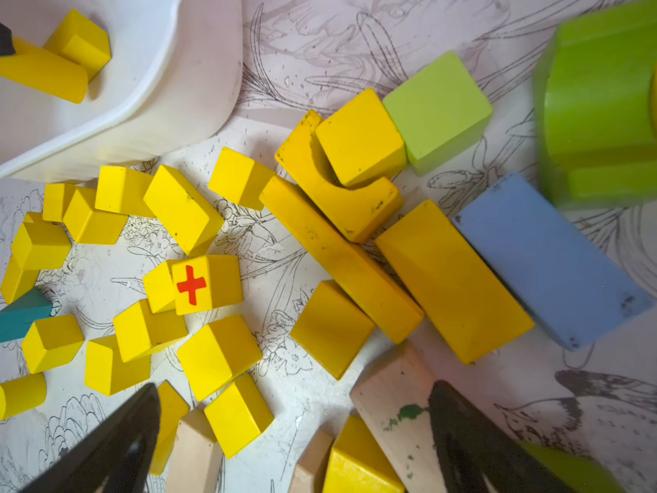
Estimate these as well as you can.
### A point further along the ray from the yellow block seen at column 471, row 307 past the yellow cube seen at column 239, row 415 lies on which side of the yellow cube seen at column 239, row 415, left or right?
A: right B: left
B

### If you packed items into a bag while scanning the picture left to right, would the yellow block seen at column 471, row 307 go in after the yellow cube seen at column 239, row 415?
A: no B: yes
B

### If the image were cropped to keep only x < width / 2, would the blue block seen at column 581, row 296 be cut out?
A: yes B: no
A

